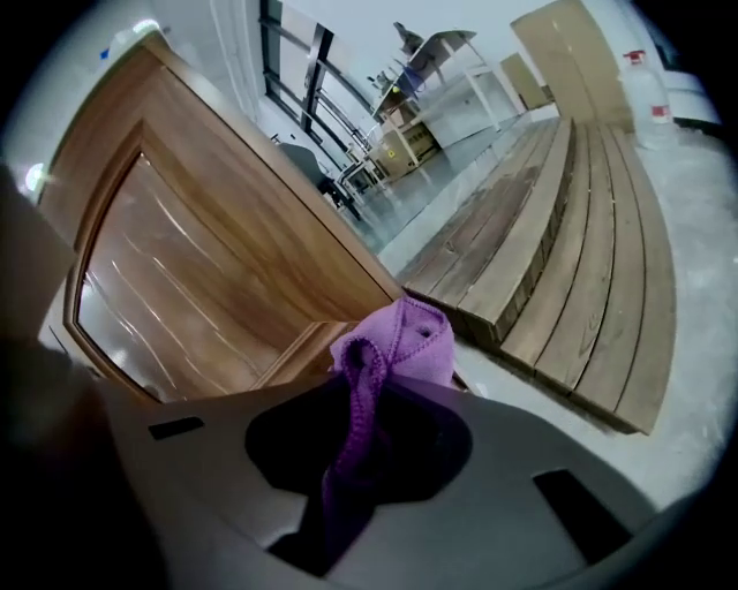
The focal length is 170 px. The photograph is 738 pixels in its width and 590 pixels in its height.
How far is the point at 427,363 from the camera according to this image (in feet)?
0.30

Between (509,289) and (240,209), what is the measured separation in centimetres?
38.9

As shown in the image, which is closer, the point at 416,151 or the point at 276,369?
the point at 276,369

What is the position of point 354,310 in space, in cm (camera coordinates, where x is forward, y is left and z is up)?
(12.0, 0.8, -1.5)

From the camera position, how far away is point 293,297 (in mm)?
106

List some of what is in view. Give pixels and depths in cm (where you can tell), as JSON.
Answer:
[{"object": "door panel", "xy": [174, 278]}, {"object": "cloth", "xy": [404, 340], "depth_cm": 9.9}]

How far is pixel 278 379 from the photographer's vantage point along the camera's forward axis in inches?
4.56

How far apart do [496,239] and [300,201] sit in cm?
46.6

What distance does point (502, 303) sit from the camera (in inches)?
10.43

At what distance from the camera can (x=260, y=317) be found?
0.344ft

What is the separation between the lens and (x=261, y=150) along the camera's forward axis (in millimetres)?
73

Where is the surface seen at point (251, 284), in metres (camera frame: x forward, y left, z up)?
(0.098, 0.072, 0.003)

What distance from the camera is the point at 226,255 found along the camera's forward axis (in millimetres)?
88

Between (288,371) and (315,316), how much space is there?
50mm

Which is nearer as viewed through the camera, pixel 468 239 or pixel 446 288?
pixel 446 288

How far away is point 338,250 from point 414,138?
2.23m

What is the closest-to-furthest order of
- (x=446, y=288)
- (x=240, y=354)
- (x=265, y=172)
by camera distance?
(x=265, y=172) → (x=240, y=354) → (x=446, y=288)

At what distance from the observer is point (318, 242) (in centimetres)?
9.9
